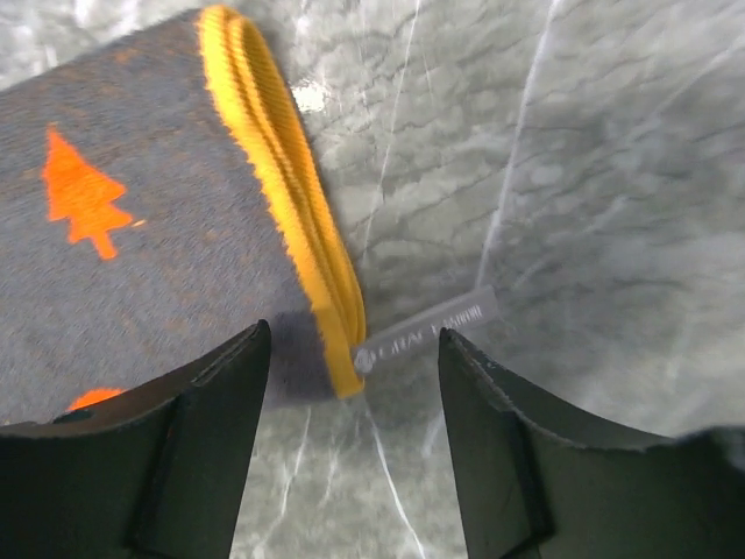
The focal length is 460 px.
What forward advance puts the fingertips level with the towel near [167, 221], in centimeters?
Along the gripper's pointing direction, the towel near [167, 221] lies ahead of the fingertips by 3.0 cm.
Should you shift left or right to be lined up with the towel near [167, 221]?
Relative to my fingers, the towel near [167, 221] is on my left.
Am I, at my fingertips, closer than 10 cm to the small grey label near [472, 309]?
Yes.
